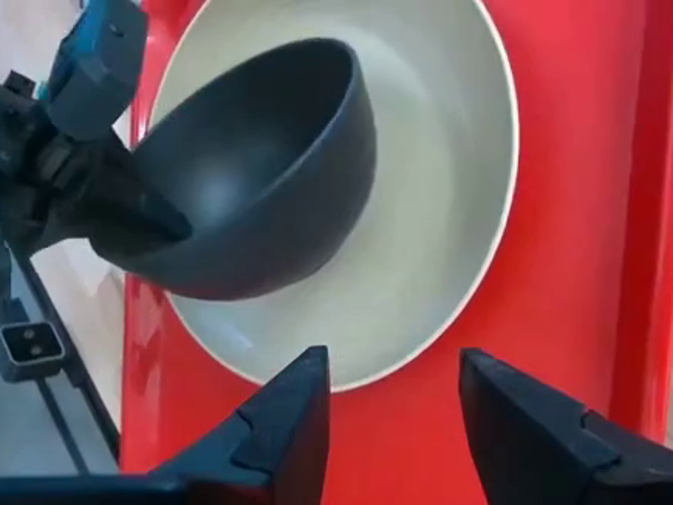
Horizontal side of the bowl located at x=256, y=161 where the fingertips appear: right
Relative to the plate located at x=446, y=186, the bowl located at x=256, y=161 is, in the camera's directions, 10.5 cm to the left, 2.0 cm up and 2.9 cm forward.
